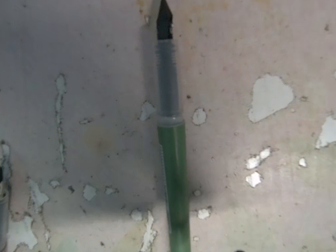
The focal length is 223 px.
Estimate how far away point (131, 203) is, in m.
0.112
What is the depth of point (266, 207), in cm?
11.6
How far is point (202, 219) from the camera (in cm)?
11.7
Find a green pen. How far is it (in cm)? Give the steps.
Pixel: (171, 156)
Opposite edges: (158, 137), (185, 136)
Size in the image = sqrt((185 - 158)**2 + (137 - 136)**2) = 27 px
Real size ~ 1.2 cm
Depth = focal length * real size / size in the image = 223 * 1.2 / 27 = 9.9 cm
